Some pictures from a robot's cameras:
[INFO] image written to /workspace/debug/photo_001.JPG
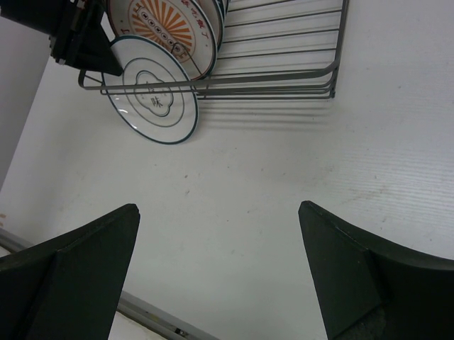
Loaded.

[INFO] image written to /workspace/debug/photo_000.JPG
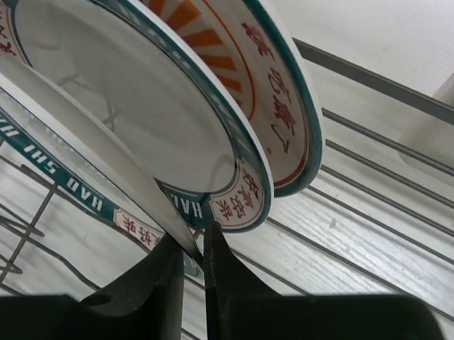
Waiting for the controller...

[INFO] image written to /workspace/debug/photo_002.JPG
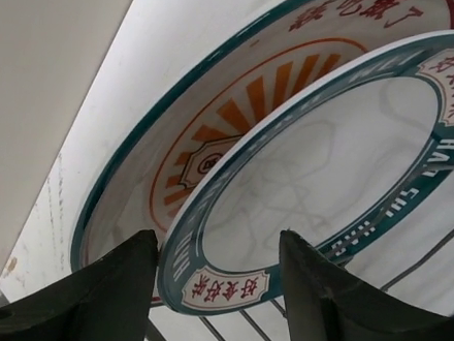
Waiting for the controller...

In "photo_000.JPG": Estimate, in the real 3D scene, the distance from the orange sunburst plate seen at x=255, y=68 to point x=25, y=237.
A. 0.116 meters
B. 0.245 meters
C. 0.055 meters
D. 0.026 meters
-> B
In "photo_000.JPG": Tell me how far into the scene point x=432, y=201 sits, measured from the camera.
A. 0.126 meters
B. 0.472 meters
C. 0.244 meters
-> C
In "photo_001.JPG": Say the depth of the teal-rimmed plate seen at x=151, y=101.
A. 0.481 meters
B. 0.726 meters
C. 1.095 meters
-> A
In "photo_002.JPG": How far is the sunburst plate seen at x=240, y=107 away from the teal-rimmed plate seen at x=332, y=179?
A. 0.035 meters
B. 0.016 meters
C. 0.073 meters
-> C
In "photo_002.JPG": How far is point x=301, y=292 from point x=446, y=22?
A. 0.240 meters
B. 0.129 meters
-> B
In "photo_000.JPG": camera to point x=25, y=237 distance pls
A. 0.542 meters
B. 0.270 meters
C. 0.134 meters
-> B
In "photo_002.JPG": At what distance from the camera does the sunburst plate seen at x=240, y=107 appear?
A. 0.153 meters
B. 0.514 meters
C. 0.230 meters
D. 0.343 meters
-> A
